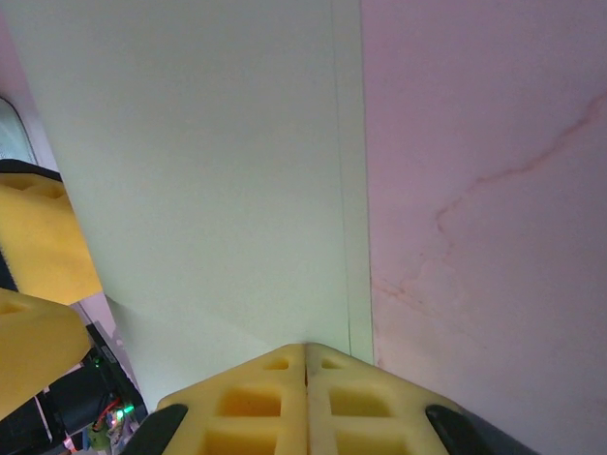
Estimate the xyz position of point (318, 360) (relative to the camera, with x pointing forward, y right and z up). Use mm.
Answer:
(81, 3, -28)

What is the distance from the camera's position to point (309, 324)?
0.287 feet

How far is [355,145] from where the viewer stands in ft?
0.20

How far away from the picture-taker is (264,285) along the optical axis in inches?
3.77

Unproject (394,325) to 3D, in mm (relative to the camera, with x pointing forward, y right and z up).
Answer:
(68, 16, -18)

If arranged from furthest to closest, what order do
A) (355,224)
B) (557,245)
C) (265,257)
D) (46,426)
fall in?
(46,426) → (265,257) → (355,224) → (557,245)

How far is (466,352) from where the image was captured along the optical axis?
58 mm

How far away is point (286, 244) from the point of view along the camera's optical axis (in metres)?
0.08

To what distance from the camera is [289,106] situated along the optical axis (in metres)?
0.07

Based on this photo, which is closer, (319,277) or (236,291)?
(319,277)

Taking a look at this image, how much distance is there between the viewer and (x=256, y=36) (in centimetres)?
6.8

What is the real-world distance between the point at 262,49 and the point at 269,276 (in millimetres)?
50

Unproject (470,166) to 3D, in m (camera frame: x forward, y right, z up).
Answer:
(0.048, 0.021, 0.008)

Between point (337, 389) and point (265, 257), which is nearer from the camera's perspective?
point (337, 389)

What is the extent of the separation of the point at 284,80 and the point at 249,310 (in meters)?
0.06

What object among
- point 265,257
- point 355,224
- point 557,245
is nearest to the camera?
point 557,245

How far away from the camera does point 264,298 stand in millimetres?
98

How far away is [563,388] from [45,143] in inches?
15.47

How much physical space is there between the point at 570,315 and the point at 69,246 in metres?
0.16

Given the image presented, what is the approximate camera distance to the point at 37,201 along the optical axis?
134 mm

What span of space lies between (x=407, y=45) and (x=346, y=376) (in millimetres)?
58

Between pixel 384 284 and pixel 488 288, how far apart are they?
0.02 m
